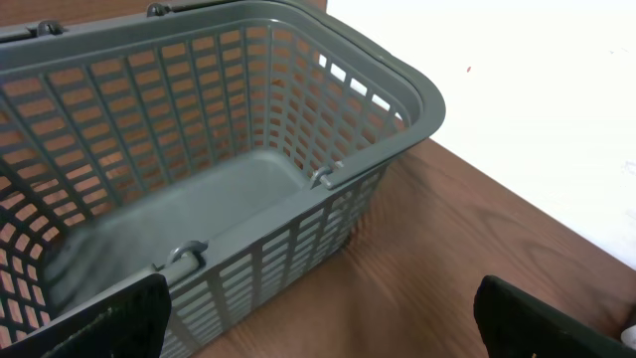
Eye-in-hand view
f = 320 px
Q1. Tell me the gap between the fingertips and the grey basket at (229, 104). In metres, please. A rough figure will do.
A1. ~0.42 meters

